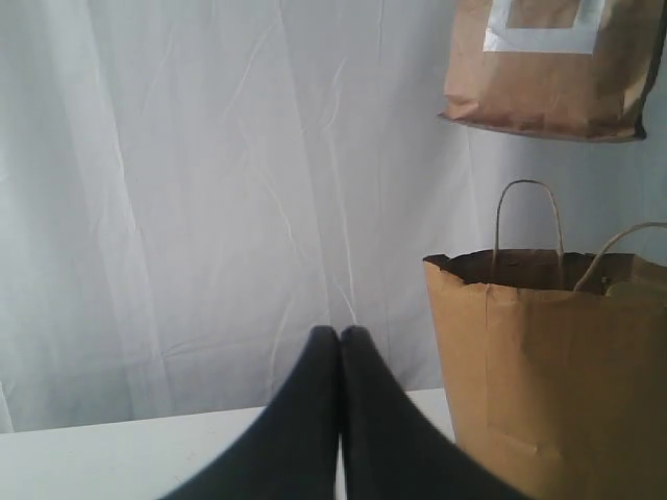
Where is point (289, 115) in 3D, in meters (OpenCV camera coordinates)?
(-0.065, -0.166, 0.770)

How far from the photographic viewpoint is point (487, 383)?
44.8 cm

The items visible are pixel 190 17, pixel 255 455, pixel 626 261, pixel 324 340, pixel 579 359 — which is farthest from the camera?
pixel 190 17

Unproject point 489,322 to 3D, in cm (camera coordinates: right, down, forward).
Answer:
(13.3, 8.2, 43.7)

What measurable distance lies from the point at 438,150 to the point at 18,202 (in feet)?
2.07

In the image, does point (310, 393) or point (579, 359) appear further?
point (579, 359)

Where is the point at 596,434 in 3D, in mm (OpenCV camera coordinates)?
(206, 164, 406)

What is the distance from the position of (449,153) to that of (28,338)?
71.1 centimetres

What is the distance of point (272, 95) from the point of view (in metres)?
0.76

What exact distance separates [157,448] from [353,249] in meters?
0.39

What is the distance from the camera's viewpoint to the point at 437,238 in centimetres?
83.3

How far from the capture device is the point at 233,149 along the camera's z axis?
77.3cm

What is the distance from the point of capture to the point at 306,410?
8.1 cm

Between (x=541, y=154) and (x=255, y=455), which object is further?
(x=541, y=154)

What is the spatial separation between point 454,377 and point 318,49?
0.49 meters

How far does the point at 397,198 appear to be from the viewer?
2.672 feet

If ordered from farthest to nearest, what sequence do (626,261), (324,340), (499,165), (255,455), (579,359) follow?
1. (499,165)
2. (626,261)
3. (579,359)
4. (324,340)
5. (255,455)

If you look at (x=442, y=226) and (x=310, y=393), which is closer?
(x=310, y=393)

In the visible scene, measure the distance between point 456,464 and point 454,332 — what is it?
444mm

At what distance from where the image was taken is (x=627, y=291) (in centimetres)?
46.8

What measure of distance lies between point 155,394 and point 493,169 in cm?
64.4

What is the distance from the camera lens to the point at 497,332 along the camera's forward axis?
430mm

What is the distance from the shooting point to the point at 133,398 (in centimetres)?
82.3
